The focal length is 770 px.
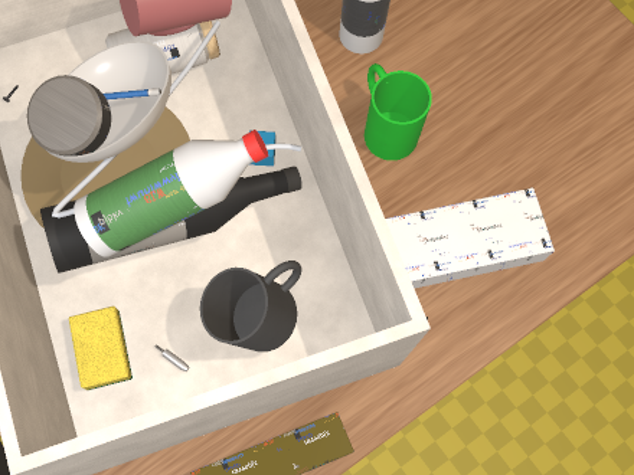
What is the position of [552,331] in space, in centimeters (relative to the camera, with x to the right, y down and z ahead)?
(57.5, 23.2, 191.4)

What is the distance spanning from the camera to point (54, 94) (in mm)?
807

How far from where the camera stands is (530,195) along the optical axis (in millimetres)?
952

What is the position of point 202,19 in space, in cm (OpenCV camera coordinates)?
(-13.5, -25.8, 91.1)

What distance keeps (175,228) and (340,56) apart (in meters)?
0.357

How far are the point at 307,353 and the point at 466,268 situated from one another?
0.213m

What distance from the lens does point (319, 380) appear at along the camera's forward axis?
2.597ft

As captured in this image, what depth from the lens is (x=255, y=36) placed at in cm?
105.8

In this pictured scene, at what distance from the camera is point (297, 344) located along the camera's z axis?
92.6 cm

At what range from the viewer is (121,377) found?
88.3cm

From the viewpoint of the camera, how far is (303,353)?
92.3cm

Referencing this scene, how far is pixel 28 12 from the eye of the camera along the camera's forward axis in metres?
0.999

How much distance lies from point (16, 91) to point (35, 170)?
12.9cm

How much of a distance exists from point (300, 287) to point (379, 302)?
0.447ft
